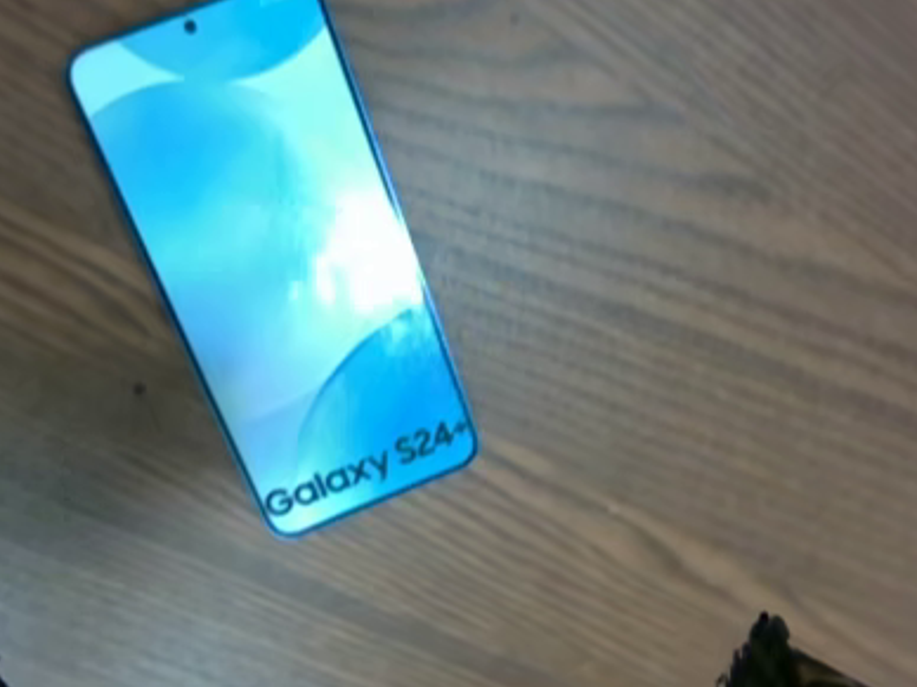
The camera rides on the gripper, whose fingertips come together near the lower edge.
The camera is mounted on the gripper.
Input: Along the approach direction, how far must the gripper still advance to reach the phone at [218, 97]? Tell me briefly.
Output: About 0.158m, forward only.
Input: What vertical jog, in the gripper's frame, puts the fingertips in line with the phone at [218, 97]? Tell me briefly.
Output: Move 0.055m up.
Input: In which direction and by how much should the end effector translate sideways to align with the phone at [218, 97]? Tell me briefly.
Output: Estimate: 0.043m to the left.
